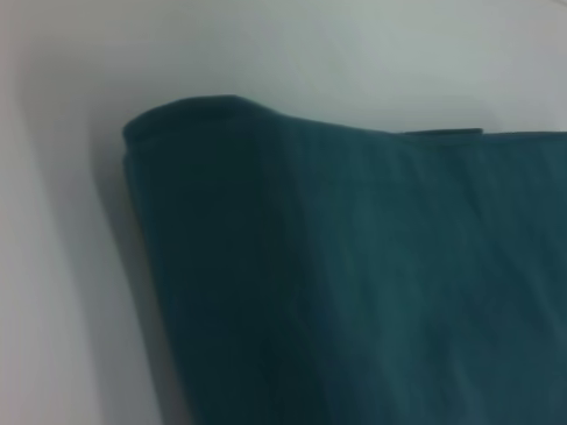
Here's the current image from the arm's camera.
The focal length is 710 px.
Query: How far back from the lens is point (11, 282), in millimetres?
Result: 187 mm.
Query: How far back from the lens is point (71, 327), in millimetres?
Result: 195 mm.
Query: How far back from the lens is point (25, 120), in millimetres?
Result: 207 mm.
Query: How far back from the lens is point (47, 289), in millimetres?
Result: 194 mm.
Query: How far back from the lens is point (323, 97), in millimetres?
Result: 308 mm.
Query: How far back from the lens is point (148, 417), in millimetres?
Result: 201 mm.
